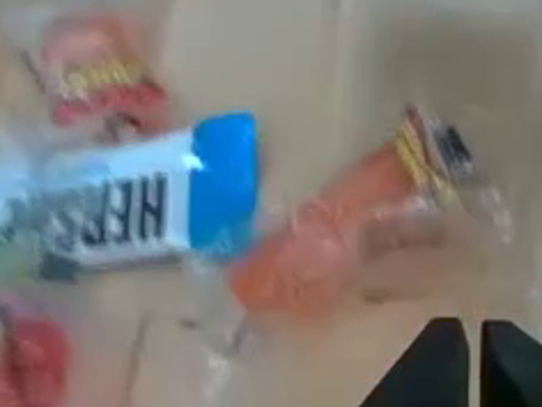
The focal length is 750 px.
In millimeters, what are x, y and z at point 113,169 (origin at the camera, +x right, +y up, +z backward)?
(-32, 7, -167)

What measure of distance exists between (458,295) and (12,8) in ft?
0.519

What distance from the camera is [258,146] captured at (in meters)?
0.171

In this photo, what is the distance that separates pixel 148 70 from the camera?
197 millimetres

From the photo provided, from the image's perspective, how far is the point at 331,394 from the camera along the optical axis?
13.3cm

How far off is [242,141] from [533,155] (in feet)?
0.201

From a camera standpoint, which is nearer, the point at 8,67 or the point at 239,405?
the point at 239,405

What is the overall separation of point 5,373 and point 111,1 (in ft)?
0.381

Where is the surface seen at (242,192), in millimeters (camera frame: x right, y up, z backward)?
(-5, 2, -159)

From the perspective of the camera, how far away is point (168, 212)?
0.158m

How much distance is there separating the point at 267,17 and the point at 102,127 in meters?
0.050

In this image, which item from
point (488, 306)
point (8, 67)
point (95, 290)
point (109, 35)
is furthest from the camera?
point (8, 67)

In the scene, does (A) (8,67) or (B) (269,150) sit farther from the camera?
(A) (8,67)

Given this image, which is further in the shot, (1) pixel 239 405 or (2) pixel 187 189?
(2) pixel 187 189

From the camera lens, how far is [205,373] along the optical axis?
14.4 centimetres

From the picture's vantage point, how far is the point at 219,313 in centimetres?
14.9

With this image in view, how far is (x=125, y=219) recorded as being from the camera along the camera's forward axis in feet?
0.524

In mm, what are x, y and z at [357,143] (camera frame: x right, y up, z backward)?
(19, 13, -163)

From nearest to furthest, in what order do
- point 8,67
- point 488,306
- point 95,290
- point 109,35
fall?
point 488,306 → point 95,290 → point 109,35 → point 8,67

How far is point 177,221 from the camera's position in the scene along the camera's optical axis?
15.6 cm

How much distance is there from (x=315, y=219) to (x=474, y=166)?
3.6cm

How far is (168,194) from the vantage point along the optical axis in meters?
0.159

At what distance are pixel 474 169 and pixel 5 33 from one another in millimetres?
141
